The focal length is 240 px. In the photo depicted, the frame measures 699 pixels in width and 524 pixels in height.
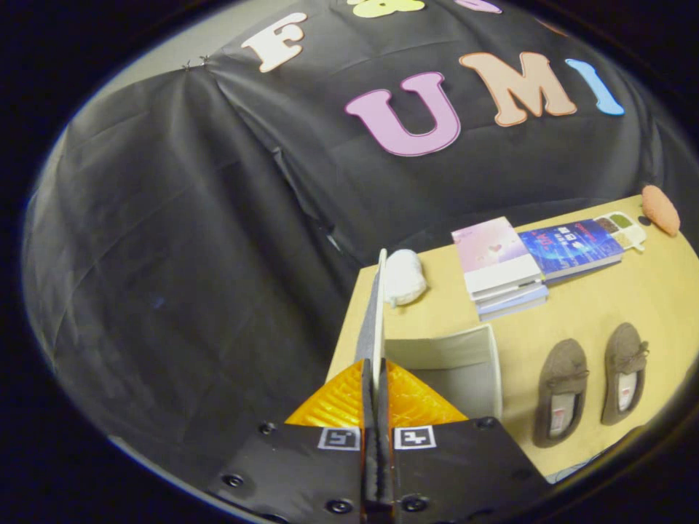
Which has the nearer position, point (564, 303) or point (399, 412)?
point (399, 412)

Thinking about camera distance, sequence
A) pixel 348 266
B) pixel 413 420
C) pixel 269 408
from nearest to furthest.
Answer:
pixel 413 420
pixel 269 408
pixel 348 266

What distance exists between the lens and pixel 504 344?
395mm

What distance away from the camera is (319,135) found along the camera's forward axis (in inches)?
28.18

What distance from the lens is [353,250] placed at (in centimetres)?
102.2

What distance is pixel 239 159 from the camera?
0.656m

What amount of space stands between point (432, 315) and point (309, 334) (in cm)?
41.2

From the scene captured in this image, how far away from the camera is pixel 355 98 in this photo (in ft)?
1.937

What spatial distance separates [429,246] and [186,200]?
0.878 meters

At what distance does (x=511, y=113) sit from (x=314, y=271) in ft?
3.072

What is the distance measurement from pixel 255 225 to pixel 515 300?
2.441 ft

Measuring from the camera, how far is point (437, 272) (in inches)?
26.56

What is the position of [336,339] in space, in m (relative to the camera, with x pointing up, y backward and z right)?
(-0.332, -0.852, -0.056)

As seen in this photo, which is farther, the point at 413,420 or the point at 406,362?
the point at 406,362

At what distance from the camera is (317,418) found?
0.077 m

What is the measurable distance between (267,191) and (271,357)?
0.605m

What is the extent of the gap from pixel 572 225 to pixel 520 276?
33.1 centimetres

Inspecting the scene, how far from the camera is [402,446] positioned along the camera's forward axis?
2.07 inches

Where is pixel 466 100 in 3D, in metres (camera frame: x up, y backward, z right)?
(0.581, -0.501, 0.332)

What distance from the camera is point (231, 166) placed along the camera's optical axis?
2.059 ft

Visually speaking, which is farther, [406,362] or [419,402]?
[406,362]

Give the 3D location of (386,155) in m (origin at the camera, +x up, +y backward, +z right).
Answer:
(0.419, -0.734, 0.115)

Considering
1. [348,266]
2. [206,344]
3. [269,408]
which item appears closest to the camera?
[206,344]
